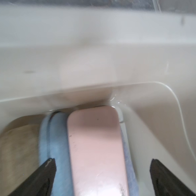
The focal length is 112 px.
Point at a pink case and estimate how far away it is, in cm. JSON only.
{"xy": [96, 146], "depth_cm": 13.9}
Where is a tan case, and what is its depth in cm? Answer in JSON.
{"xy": [16, 143], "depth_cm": 12.6}
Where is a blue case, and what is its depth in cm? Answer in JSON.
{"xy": [55, 138], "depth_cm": 13.1}
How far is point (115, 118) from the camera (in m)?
0.15
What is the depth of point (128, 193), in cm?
14.3
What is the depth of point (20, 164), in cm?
12.2
